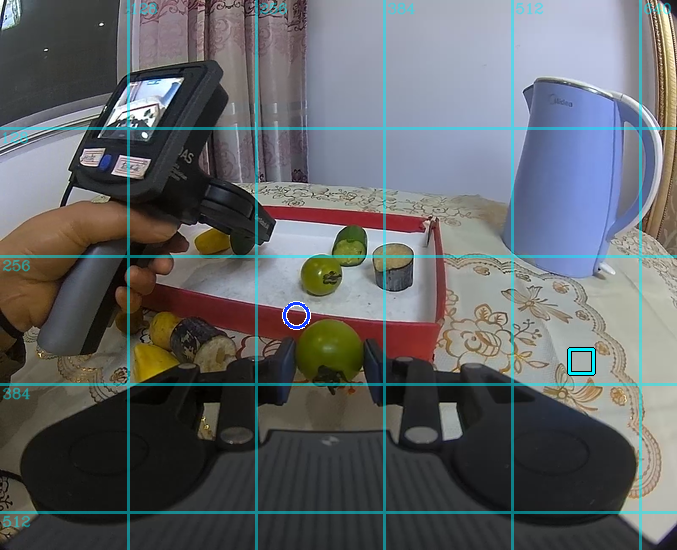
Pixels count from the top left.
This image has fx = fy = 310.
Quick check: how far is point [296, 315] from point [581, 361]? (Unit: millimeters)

226 millimetres

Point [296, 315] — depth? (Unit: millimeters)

198 millimetres

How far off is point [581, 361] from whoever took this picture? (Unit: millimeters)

183 millimetres

